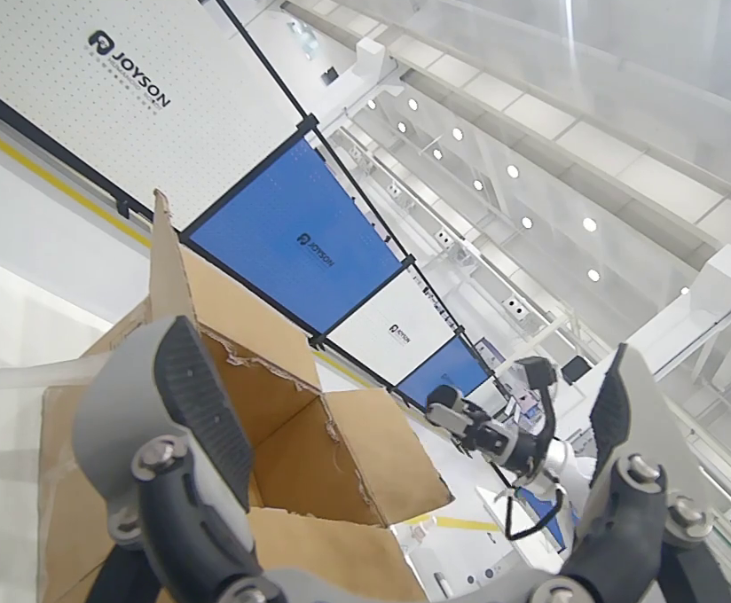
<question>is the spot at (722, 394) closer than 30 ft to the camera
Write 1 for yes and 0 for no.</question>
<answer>1</answer>
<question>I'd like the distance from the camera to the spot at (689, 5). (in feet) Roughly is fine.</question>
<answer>12</answer>
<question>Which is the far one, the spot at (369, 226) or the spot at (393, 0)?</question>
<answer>spot at (393, 0)</answer>
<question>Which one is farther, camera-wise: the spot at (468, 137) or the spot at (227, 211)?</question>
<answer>spot at (468, 137)</answer>
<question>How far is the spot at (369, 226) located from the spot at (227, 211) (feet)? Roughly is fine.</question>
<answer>3</answer>
